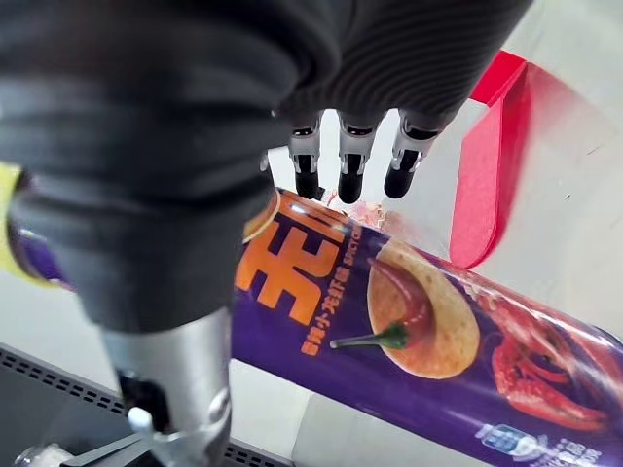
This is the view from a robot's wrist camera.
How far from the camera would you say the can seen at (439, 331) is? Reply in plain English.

Measured from the camera, the can seen at (439, 331) is 9.1 cm away.

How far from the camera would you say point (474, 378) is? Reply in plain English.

Measured from the camera, point (474, 378) is 8.9 cm away.

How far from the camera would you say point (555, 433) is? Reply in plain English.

Measured from the camera, point (555, 433) is 8.9 cm away.

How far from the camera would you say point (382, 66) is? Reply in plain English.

Measured from the camera, point (382, 66) is 6.8 cm away.

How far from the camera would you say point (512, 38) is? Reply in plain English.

Measured from the camera, point (512, 38) is 33.5 cm away.

